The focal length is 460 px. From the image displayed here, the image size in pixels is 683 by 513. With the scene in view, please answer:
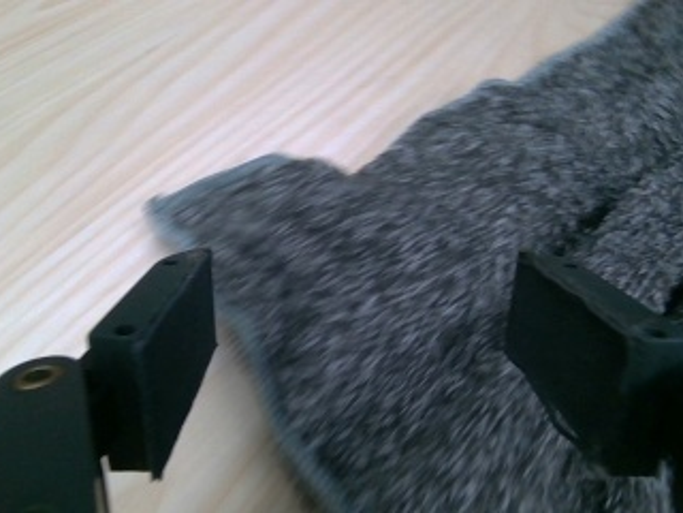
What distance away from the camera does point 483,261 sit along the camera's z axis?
6.00 inches

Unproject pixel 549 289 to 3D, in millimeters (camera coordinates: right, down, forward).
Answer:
(37, 6, 85)

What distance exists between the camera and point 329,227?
0.15 m

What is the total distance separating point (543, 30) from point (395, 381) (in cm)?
19.6

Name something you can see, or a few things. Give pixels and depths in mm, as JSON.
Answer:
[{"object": "cloth", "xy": [466, 193], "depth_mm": 169}]

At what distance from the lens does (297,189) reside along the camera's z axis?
161mm

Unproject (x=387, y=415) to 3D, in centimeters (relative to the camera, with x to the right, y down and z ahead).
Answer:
(1.2, 4.1, 11.9)

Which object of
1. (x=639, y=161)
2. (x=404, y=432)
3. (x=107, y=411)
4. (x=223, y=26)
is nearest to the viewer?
(x=107, y=411)

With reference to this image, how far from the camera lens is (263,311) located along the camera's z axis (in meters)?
0.14

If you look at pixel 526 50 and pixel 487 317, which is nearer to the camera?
pixel 487 317

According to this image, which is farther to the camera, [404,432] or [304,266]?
[304,266]

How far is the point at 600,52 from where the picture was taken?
0.704 feet

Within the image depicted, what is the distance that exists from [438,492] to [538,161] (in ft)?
0.42

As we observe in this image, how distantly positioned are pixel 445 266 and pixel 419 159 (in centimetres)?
5.0

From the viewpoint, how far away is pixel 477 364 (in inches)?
5.11

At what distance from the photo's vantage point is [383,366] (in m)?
0.13

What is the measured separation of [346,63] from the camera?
0.21 meters

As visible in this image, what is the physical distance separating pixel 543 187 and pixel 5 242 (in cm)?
19.1
